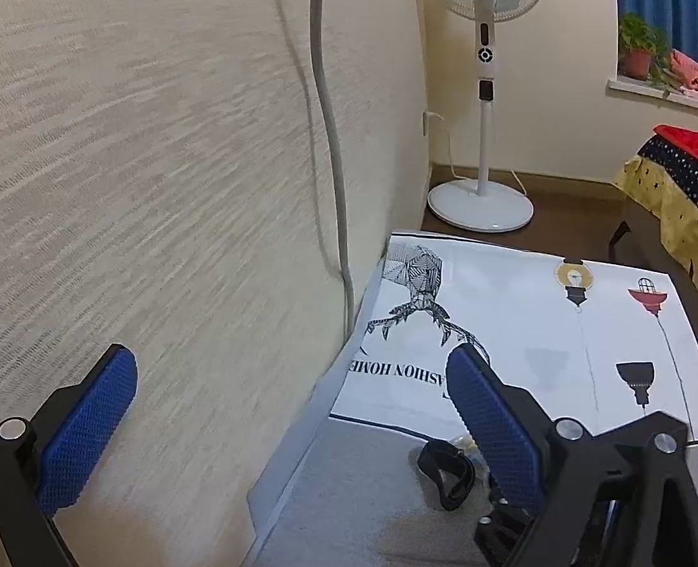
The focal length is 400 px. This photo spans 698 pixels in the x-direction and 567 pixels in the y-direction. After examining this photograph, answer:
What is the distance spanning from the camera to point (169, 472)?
0.151 metres

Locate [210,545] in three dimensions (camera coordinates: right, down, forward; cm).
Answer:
(-7.6, 16.5, 19.3)

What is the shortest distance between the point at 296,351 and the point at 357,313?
7.14 inches

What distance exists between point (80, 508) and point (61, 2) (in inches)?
6.43

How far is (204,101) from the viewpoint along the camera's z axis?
0.465ft

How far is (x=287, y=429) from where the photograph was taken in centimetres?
29.8

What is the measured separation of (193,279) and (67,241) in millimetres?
67

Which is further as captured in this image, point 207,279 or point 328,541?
point 328,541

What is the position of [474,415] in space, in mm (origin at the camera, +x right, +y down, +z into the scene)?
(34, 36, 99)

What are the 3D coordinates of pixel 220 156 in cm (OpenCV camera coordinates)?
(-5.6, -5.6, 16.1)

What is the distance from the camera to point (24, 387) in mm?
80

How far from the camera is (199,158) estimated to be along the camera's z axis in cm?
14.6

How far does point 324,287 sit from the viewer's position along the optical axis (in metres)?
0.337

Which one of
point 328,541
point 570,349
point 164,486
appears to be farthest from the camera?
point 570,349

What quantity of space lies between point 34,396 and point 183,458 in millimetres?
93

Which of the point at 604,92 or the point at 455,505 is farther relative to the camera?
the point at 604,92

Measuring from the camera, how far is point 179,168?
0.136 meters

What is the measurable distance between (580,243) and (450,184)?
0.547 metres

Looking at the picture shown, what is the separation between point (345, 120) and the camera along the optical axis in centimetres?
33.1

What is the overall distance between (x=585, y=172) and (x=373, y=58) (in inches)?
54.24

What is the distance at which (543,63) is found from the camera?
1176 mm

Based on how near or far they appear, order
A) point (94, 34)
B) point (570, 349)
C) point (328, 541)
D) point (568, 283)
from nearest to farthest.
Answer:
1. point (94, 34)
2. point (328, 541)
3. point (570, 349)
4. point (568, 283)

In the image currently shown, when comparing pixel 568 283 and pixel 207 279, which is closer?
pixel 207 279
